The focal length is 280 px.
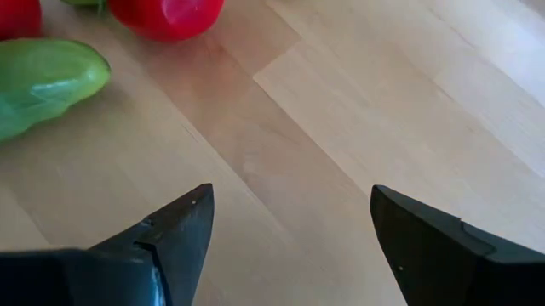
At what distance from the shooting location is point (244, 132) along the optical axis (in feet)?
0.542

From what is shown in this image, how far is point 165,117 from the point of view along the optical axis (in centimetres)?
16.4

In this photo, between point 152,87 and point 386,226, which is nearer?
point 386,226

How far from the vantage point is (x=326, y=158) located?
0.165m

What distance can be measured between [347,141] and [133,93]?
13.3 cm

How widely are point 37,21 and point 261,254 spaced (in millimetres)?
179

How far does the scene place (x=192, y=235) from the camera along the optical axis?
8.0cm

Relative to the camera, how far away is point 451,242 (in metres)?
0.070

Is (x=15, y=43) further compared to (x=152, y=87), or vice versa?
(x=152, y=87)

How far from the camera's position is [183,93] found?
16.9 cm

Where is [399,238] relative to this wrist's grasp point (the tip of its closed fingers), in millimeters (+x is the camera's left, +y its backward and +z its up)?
(-32, 17, -10)

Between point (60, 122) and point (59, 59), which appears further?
point (60, 122)

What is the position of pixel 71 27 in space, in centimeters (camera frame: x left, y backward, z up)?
(12.9, -17.6, 8.1)

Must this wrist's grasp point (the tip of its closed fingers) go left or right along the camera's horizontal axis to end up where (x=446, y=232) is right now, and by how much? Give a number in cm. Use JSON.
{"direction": "right", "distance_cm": 3.5}

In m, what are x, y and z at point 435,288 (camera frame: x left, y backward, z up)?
(-0.045, -0.076, -0.037)

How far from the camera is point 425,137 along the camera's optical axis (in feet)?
0.576

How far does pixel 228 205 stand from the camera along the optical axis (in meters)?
0.152

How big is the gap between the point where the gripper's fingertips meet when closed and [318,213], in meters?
0.051

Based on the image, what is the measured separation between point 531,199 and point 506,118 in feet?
0.177

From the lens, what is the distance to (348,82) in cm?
18.2

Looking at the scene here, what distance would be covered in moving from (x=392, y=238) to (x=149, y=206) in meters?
0.119

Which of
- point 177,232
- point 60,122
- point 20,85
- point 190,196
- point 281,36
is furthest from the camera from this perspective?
point 281,36

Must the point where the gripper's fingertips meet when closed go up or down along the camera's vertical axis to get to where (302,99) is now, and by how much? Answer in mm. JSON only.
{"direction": "up", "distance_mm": 53}

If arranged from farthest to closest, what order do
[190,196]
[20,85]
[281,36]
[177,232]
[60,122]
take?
[281,36] > [60,122] > [20,85] > [190,196] > [177,232]

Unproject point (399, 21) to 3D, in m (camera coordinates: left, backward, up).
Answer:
(-0.093, -0.202, 0.096)

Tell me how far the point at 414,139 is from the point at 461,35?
98 millimetres

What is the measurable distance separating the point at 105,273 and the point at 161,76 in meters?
0.150
